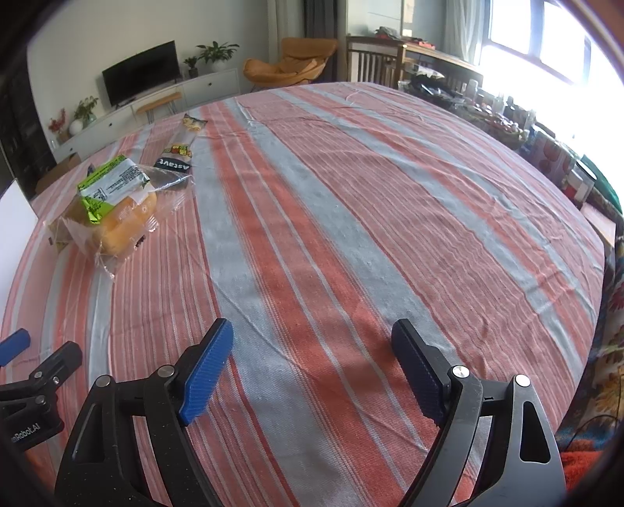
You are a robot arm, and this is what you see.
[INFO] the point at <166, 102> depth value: 172.7 centimeters
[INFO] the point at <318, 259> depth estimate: 15.1 centimeters
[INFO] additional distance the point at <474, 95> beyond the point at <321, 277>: 48.7 centimeters
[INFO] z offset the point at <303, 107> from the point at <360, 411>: 26.2 centimeters
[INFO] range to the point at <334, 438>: 8.6 centimeters
